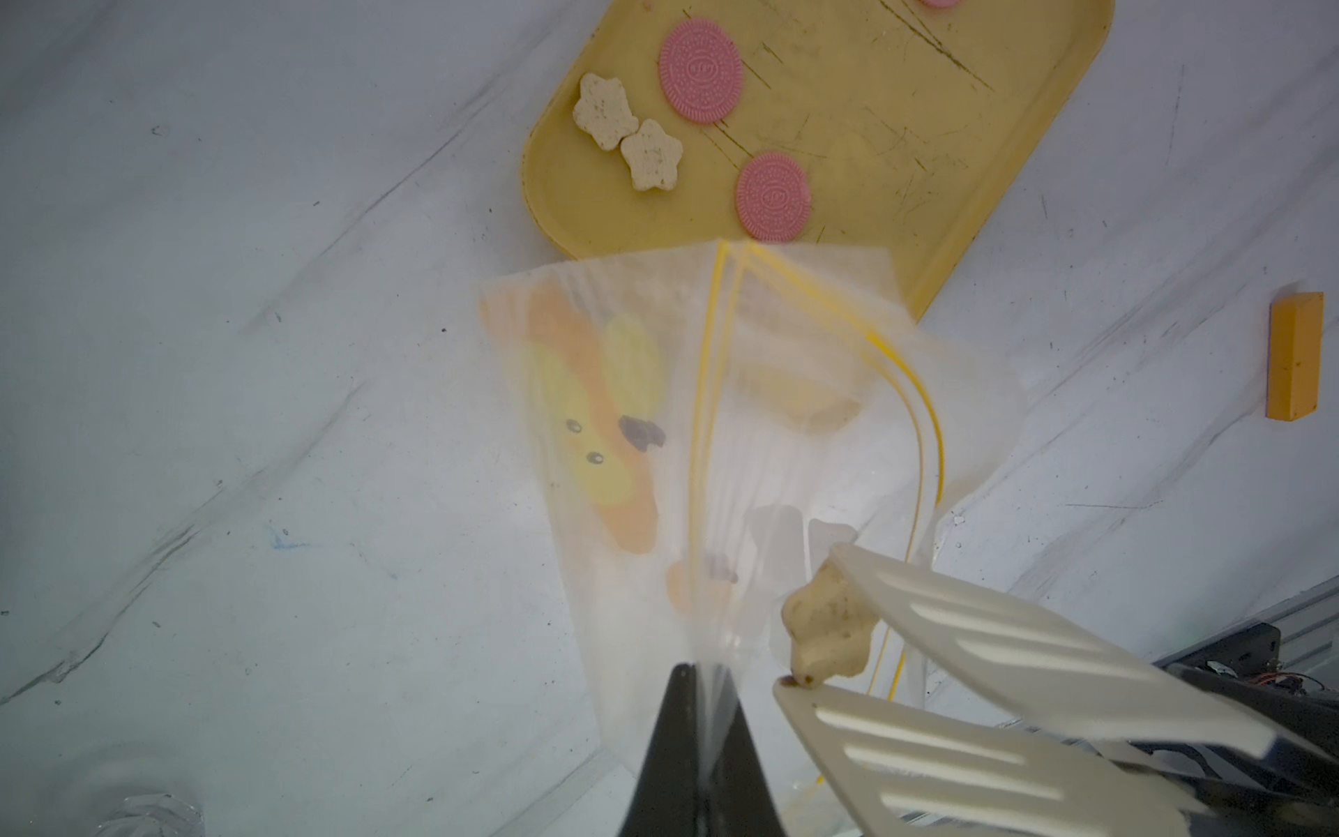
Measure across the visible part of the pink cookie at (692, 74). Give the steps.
Physical span ≈ 4.2 cm
Opposite edges: (662, 90), (737, 52)
Apparent span = √((737 − 662)² + (90 − 52)²) = 84 px
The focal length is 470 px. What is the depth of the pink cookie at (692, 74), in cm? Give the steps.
Distance from the camera = focal length × physical span ÷ apparent span = 470 × 4.2 ÷ 84 = 23.5 cm
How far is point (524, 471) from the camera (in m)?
0.251
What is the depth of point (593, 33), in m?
0.219
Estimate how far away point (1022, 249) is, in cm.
29.9
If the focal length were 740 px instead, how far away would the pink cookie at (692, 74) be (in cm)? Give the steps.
Distance from the camera = focal length × physical span ÷ apparent span = 740 × 4.2 ÷ 84 = 37.0 cm
